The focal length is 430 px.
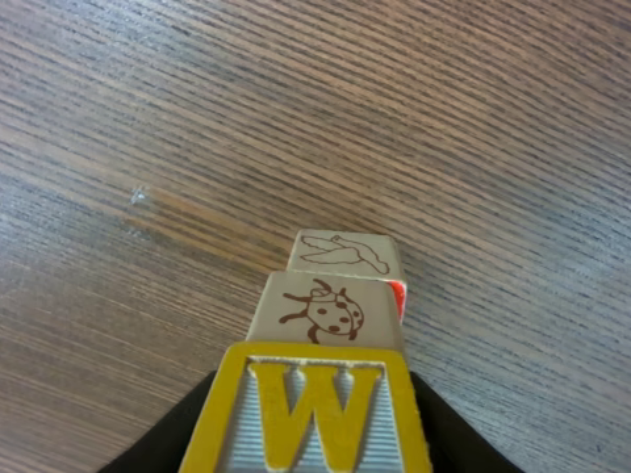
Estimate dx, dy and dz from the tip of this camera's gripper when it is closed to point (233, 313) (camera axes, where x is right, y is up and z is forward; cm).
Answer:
(-2.7, 0.9, 4.8)

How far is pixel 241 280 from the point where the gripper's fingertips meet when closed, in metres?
0.054

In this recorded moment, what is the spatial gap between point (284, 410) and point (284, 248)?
72mm

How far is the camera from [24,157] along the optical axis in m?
0.128

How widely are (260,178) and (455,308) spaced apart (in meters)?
0.074

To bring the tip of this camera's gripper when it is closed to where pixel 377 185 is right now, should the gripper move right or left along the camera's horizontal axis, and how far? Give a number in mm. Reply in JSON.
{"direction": "right", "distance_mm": 19}

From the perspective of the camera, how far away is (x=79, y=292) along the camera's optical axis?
0.144 m

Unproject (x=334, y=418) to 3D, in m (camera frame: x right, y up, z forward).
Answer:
(0.003, -0.028, 0.065)

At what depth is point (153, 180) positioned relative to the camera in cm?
12.8

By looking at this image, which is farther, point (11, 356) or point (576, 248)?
point (11, 356)

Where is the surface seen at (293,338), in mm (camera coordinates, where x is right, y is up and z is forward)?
(-4, -19, 78)

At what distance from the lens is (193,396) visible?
77mm

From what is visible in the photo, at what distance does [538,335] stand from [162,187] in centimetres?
12.9

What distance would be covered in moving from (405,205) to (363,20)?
0.169ft

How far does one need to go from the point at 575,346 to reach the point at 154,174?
145mm

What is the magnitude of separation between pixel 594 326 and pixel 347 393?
0.355 ft

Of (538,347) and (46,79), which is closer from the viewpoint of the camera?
(46,79)

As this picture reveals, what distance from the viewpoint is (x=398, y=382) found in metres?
0.069

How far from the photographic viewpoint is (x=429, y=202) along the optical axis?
0.125 m

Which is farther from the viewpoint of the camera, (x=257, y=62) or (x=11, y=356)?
(x=11, y=356)

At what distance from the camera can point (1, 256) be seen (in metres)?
0.141

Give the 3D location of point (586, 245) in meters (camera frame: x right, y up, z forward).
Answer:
(0.081, -0.003, 0.127)

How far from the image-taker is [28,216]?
0.443 feet

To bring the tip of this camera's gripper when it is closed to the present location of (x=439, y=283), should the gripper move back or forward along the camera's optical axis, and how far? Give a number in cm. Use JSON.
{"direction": "forward", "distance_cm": 3.9}

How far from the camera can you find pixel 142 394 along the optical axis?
159mm
